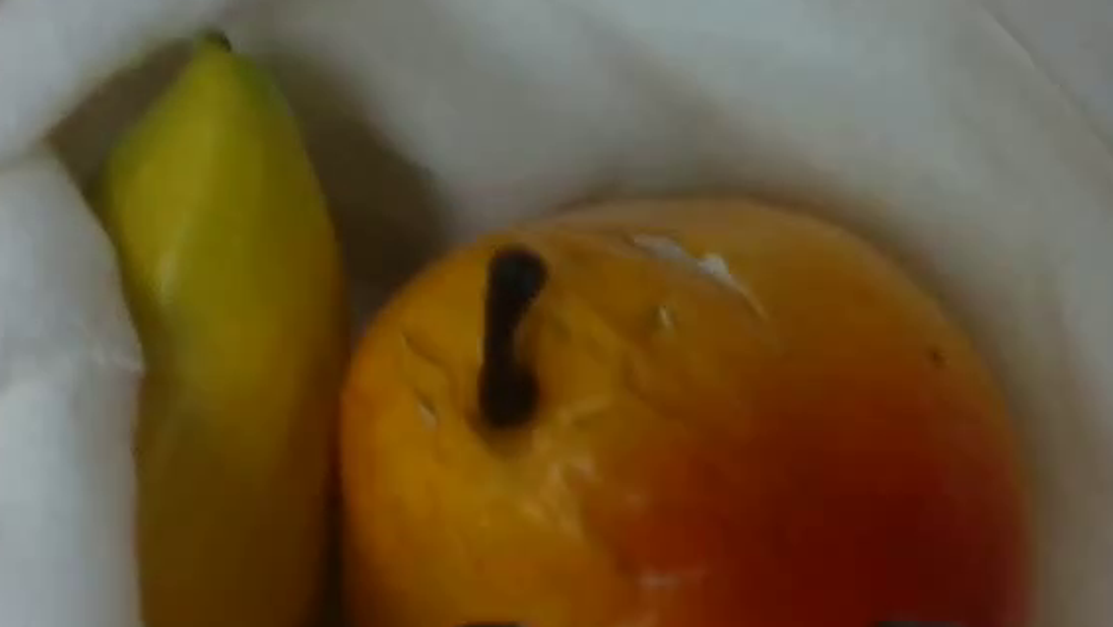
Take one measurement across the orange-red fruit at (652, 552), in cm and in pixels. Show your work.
Actual span ≈ 7.1 cm
Endpoints: (343, 562), (1030, 541)
Span in the image = √((1030 - 343)² + (562 - 541)²) = 687 px
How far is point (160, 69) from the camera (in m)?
0.175
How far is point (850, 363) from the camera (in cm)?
17.2
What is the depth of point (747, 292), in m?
0.170
